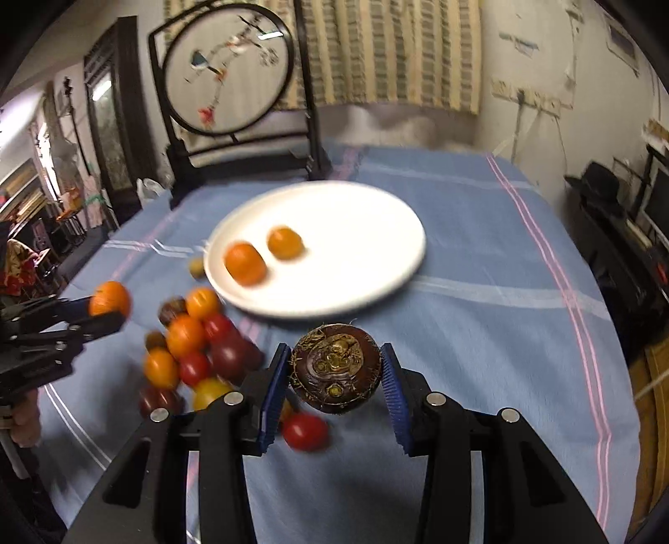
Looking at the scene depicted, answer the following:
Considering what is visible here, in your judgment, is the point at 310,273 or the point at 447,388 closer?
the point at 447,388

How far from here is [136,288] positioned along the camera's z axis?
295mm

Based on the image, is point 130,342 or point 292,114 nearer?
point 130,342

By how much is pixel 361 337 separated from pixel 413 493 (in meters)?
0.120

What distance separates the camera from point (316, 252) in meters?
0.303

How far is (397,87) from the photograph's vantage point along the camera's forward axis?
74.8cm

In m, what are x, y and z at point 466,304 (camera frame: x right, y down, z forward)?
(0.129, 0.019, 0.231)

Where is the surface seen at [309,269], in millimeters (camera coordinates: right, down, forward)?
(-29, -17, 283)

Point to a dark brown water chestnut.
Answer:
(335, 368)

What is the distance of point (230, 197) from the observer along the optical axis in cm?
46.3

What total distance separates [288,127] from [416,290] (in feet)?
3.543

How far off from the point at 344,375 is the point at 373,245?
0.219m

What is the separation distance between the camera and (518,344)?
0.613 ft

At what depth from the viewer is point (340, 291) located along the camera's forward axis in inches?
10.04

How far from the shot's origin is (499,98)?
0.675 m

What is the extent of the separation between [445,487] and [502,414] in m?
0.035

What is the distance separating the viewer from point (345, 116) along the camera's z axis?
0.940 m

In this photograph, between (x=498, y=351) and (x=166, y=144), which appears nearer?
(x=498, y=351)
